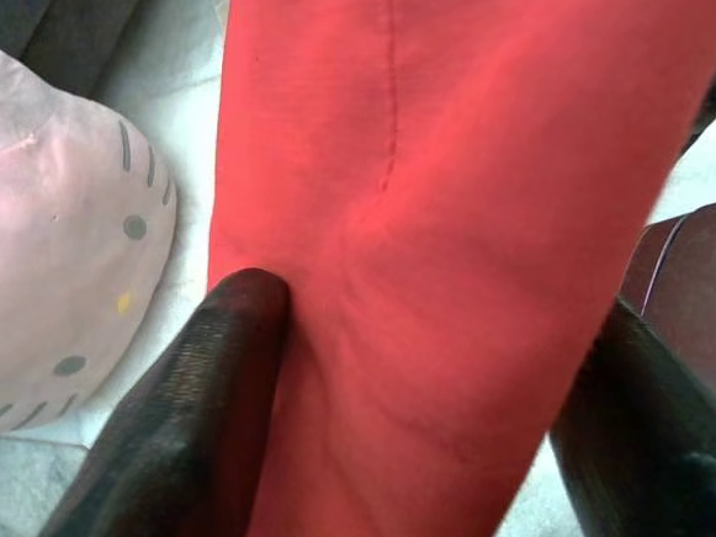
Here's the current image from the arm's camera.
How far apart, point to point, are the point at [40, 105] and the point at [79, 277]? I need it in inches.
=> 7.3 inches.
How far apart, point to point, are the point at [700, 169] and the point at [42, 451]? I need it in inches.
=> 38.8 inches.
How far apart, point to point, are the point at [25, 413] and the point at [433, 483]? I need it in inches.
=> 26.9 inches.
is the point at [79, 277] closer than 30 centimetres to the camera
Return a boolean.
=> False
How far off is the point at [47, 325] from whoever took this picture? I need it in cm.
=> 54.9 centimetres.
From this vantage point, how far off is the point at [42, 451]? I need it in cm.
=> 72.7 centimetres.
